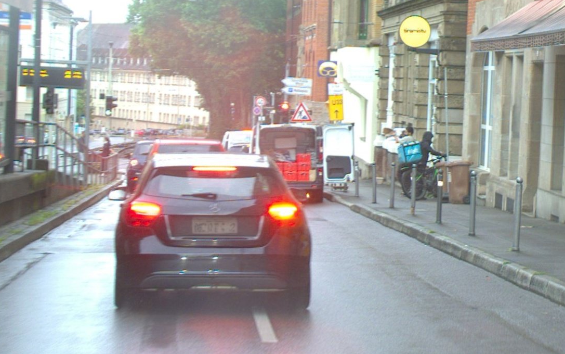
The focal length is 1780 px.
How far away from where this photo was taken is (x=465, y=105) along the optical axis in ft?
142

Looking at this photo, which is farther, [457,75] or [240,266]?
[457,75]

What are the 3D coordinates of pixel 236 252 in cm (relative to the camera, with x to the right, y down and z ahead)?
(-40, 64, 1523)

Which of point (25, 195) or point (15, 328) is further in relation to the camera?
point (25, 195)

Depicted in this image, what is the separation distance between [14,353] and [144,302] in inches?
96.8

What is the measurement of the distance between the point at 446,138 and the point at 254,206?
3032 cm

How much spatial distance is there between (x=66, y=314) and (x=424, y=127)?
36162 mm

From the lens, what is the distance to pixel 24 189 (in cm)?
2721

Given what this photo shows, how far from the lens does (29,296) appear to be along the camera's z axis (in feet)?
57.5

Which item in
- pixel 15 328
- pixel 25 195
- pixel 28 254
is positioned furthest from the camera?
pixel 25 195

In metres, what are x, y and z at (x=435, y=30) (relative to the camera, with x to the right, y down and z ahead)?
(3.76, -3.56, 43.59)

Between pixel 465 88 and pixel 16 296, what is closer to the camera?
pixel 16 296

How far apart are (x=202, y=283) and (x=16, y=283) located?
438 centimetres

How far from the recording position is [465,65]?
43.2m

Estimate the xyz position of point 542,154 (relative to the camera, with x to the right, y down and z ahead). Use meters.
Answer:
(4.75, -0.40, 32.39)

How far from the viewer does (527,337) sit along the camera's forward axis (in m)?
14.8

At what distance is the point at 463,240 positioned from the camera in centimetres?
2495

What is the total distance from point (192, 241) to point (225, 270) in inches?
15.2

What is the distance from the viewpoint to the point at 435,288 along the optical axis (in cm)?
1949

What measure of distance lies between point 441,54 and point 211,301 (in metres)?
32.9

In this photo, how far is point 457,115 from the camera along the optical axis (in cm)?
4335

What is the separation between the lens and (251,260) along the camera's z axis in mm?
15254

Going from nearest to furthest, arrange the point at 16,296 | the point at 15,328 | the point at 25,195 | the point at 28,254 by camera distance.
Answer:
the point at 15,328
the point at 16,296
the point at 28,254
the point at 25,195
